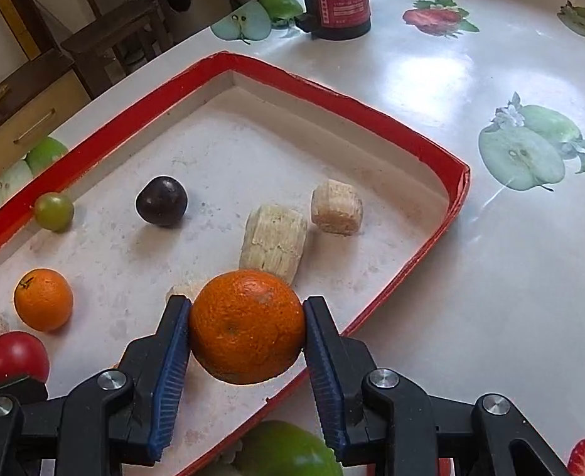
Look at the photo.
Estimate depth: the point at (363, 226). Answer in centimeters. Answer in a sentence.

The distance from the camera to the point at (363, 226) is 19.5 cm.

I'm trying to figure out if the point at (118, 328) or the point at (509, 409) is closer to the camera. Which? Answer in a sentence.

Between the point at (118, 328) and the point at (509, 409), the one closer to the camera is the point at (509, 409).

Looking at this photo, is the point at (53, 19) or the point at (446, 339) farther from where the picture was taken? Answer in a sentence.

Of the pair the point at (53, 19) and the point at (446, 339), the one farther out is the point at (53, 19).

Please give distance of the point at (118, 328) from the point at (389, 326). Answer in centimeters. Answer in a sentence.

Measured point to point, the point at (118, 328) and the point at (389, 326) are 13.3 cm apart.

